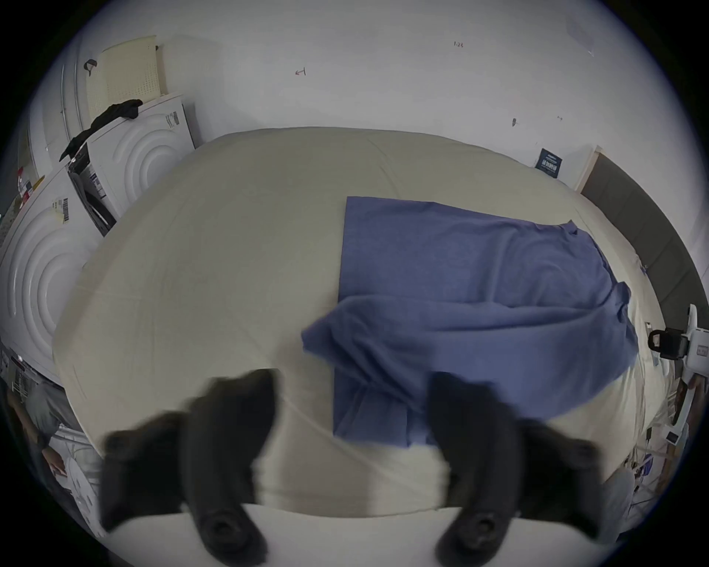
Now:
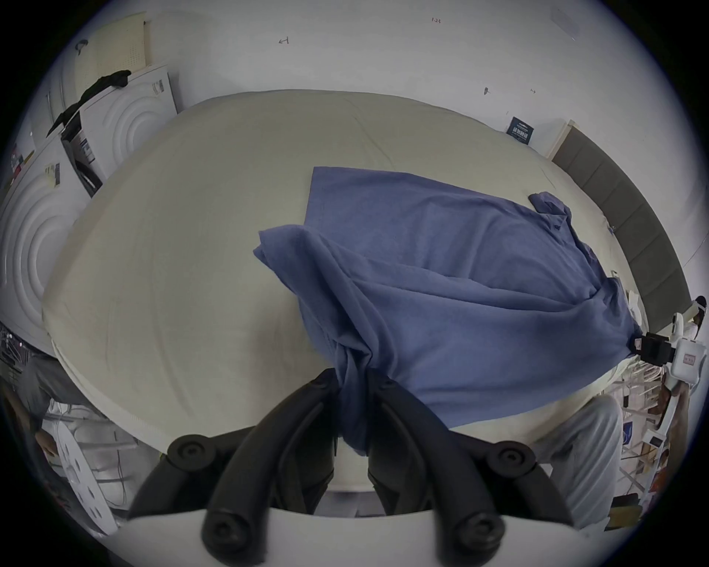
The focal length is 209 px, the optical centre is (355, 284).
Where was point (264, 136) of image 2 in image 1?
[276, 200]
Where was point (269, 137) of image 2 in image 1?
[281, 202]
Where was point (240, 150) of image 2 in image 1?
[246, 220]
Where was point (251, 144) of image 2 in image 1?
[259, 211]
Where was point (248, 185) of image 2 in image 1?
[253, 287]
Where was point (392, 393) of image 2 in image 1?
on the gripper
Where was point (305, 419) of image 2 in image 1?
on the gripper
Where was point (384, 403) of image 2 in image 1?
on the gripper
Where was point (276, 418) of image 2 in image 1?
on the gripper
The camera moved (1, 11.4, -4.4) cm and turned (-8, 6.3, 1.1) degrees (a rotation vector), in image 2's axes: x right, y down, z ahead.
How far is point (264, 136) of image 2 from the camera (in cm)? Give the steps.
Match in image 1: (276, 200)
Lens distortion: too large to triangulate
Depth by eye ≈ 32.4 cm
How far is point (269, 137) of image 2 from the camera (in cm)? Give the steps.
Match in image 1: (281, 202)
Lens distortion: too large to triangulate
Depth by eye ≈ 32.3 cm
